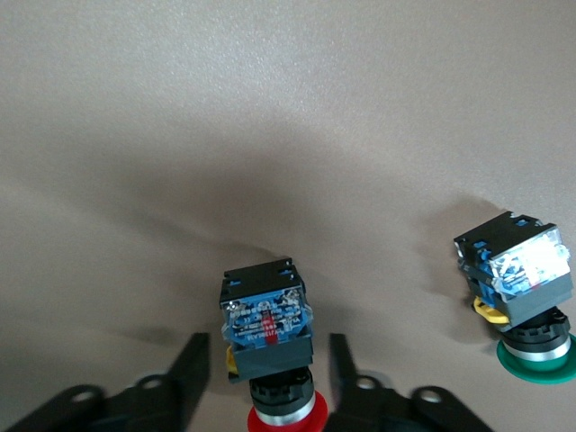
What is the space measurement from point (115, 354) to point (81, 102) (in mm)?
114

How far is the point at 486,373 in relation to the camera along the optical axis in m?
0.203

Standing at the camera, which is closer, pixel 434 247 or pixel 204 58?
pixel 204 58

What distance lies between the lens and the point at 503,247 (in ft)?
0.506

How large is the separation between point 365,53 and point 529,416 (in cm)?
23.8

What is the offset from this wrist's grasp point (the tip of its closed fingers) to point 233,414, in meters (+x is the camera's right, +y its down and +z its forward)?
(-0.020, 0.042, 0.021)

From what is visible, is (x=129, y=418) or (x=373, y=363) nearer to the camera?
(x=129, y=418)

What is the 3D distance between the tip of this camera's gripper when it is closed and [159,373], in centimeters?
5.7

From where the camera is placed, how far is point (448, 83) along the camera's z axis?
0.499 feet

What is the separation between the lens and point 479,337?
195 mm

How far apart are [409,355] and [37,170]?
0.650 feet

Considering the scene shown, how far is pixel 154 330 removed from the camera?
0.542 ft

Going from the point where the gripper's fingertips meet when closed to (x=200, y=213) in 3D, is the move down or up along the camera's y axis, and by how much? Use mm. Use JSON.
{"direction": "up", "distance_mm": 65}

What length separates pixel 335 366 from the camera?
0.137 metres

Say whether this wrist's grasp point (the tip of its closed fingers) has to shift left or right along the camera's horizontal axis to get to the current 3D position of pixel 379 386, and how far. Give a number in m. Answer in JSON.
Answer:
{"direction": "right", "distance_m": 0.039}

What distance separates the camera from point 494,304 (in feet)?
0.542

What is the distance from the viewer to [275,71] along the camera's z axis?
14.1 cm

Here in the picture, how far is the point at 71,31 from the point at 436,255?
183 millimetres

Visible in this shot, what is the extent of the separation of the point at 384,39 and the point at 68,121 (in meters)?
0.131

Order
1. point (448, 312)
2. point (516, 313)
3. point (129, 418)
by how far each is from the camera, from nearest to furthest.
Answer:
point (129, 418) → point (516, 313) → point (448, 312)

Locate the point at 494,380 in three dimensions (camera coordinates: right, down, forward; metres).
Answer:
(0.121, 0.095, 0.205)

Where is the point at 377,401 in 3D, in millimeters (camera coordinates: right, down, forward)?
(26, 55, 105)

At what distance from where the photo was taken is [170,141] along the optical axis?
0.143m

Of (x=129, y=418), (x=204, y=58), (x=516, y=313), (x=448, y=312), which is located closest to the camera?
(x=129, y=418)

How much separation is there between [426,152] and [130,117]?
0.421 feet

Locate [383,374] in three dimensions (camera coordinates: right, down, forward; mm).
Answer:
(52, 86, 192)
